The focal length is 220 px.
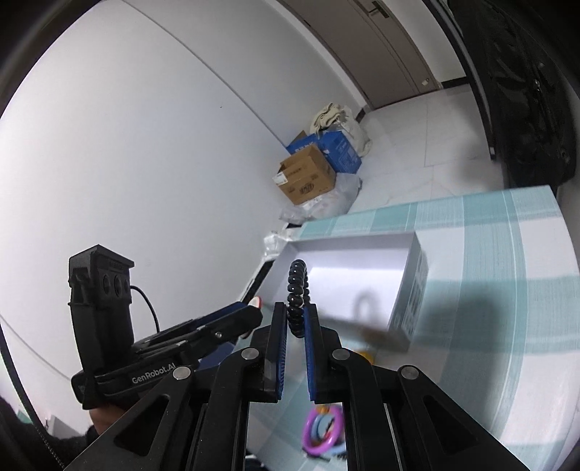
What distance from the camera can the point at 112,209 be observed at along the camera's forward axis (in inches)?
26.70

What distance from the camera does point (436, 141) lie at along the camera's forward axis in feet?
3.29

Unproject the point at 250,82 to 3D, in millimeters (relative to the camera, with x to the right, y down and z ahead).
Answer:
(-291, -1081, 1107)

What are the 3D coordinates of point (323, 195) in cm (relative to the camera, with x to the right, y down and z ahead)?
(14.4, -28.6, 112.1)

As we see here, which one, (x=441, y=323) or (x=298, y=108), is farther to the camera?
(x=298, y=108)

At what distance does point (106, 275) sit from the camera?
127mm

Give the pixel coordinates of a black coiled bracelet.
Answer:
(297, 290)

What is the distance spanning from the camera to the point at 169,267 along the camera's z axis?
86.1 cm

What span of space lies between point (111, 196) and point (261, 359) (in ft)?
3.26

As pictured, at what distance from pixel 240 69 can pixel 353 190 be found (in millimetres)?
1074

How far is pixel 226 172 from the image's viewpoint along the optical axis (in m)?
1.04

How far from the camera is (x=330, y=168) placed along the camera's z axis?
1140 millimetres

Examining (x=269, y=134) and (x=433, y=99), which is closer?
(x=269, y=134)

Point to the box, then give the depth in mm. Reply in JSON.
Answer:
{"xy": [413, 290], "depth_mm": 174}

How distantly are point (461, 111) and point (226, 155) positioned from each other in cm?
158.4

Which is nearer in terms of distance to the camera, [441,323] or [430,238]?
[441,323]

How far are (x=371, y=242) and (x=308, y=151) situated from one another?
0.96 meters

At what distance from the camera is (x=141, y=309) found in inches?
30.27

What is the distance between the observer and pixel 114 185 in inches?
26.47
